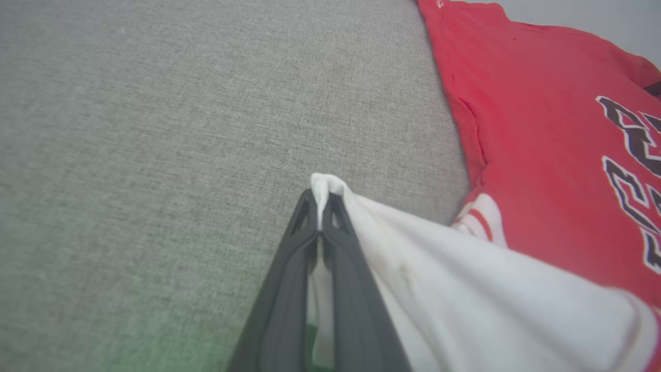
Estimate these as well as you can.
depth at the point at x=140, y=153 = 10.4 centimetres
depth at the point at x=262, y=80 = 13.5 centimetres
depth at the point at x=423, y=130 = 13.2 centimetres
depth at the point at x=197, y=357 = 7.6 centimetres
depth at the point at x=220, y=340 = 7.9 centimetres
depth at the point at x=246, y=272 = 8.8 centimetres
